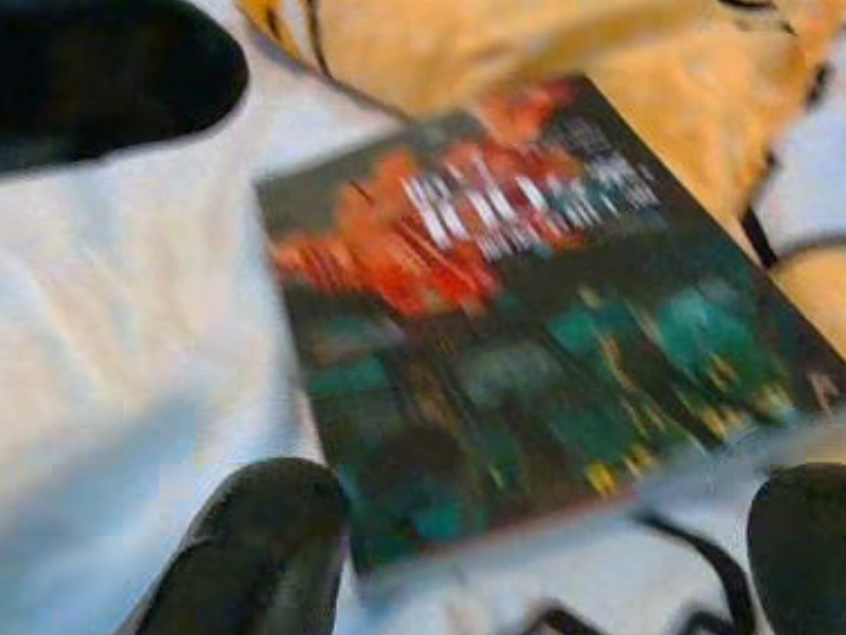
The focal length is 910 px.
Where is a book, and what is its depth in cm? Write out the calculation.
Location: (530, 326)
Endpoints: (304, 382), (728, 236)
Size in pixels = √((728 − 304)² + (382 − 236)²) = 448 px
True size ≈ 13.7 cm
Depth = focal length × true size ÷ size in pixels = 910 × 13.7 ÷ 448 = 27.8 cm
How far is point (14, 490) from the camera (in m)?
0.248
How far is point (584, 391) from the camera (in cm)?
24.9
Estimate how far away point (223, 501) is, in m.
0.089
